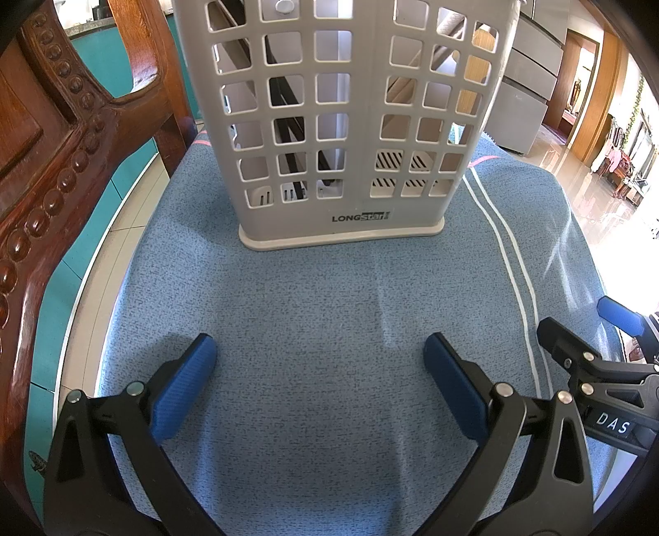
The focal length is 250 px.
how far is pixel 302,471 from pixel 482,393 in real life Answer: 73mm
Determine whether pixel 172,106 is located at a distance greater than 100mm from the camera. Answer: yes
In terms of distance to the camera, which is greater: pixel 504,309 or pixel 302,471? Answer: pixel 504,309
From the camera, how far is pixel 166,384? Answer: 68mm
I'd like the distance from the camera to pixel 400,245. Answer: 143mm
